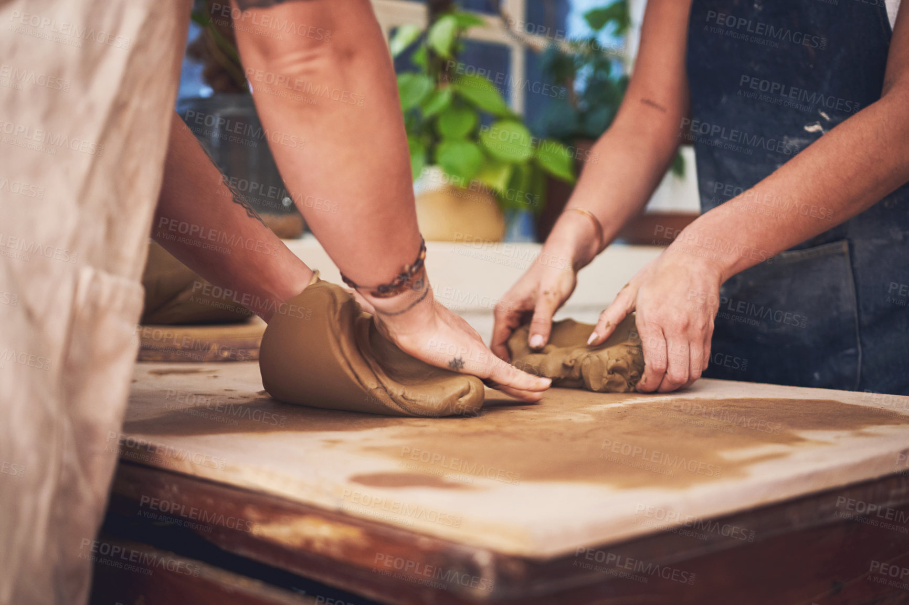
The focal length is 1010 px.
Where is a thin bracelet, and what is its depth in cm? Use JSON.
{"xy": [398, 279], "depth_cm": 70.7}
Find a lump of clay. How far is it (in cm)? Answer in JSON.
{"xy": [353, 361], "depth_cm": 75.4}
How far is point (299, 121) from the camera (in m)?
0.638
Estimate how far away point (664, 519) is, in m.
0.559
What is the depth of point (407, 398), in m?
0.754
